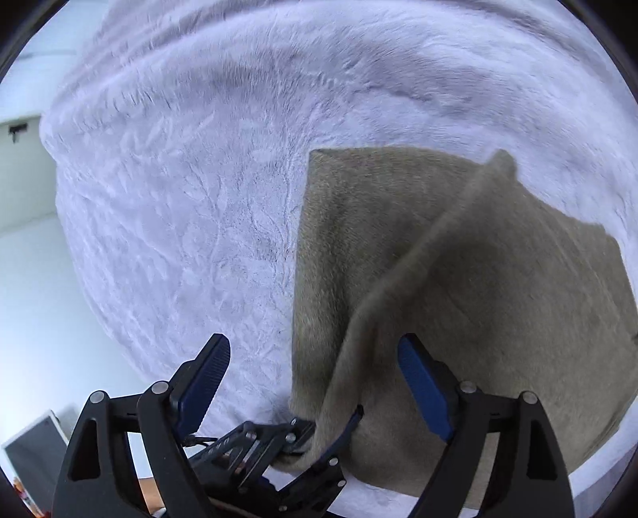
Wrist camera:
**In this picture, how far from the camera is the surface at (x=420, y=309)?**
12.2 cm

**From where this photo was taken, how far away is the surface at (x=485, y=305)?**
11.2 cm

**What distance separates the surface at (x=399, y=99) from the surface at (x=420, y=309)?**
12.1 cm

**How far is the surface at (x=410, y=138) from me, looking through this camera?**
11.7 cm

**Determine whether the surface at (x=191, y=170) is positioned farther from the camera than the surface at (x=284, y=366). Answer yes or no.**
No

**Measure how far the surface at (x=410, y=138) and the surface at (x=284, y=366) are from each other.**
20.2 cm

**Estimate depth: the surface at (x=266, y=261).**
18.0 cm

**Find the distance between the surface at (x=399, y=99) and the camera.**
11.1 cm

